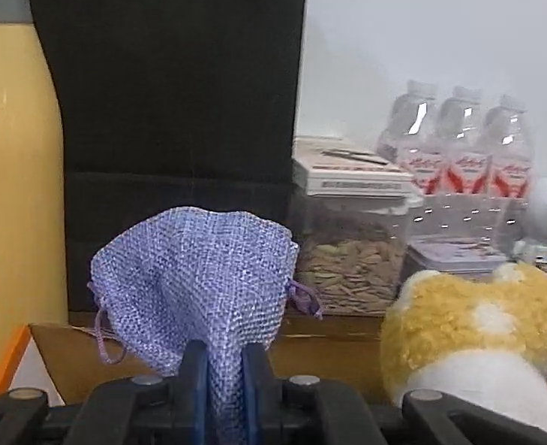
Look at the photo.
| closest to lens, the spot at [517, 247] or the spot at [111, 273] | The spot at [111, 273]. |
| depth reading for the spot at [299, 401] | 104 mm. |
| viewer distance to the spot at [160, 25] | 443 mm. |
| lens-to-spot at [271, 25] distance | 449 mm. |
